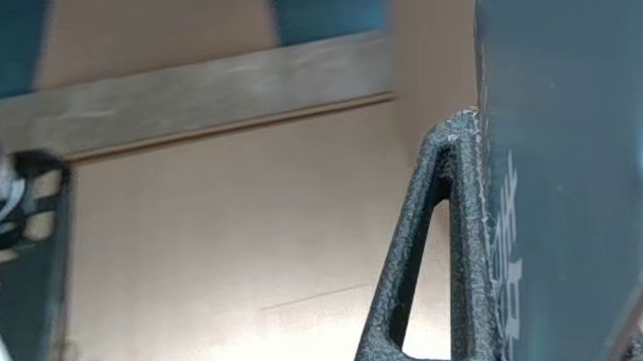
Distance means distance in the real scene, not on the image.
Question: For the log: distance between point (260,75) and point (26,102)?
Answer: 0.50 m

Question: I want to know how far point (219,139) is from the camera.
Answer: 1.53 m

Question: Hey, which is nearer the camera, point (26,102) or point (188,360)?
Answer: point (188,360)

Question: Distance from camera to point (260,75) minus distance to point (332,175): what is it?
Answer: 0.22 m

Question: Quick one: depth of point (303,283)?
Answer: 1.24 m

Question: what depth is point (399,70) at
Answer: 1.30 m

